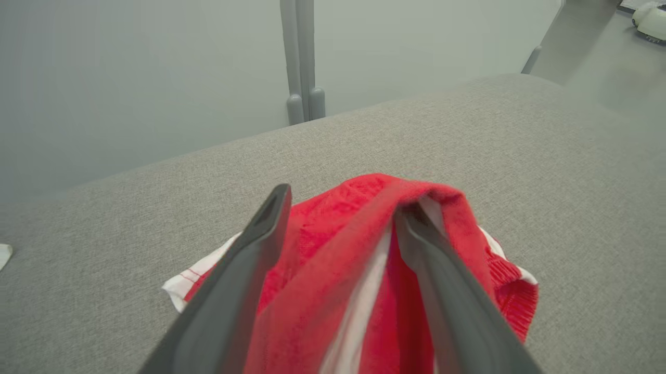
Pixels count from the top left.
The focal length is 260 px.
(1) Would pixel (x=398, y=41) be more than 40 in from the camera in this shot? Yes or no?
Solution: no
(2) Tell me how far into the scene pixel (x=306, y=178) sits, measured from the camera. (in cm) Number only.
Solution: 24.3
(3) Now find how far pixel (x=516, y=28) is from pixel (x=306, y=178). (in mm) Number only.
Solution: 936
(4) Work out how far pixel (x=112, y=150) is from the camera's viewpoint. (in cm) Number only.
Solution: 46.7
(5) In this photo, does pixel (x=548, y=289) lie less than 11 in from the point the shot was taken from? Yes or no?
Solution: yes
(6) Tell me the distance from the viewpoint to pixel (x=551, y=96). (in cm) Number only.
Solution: 39.5
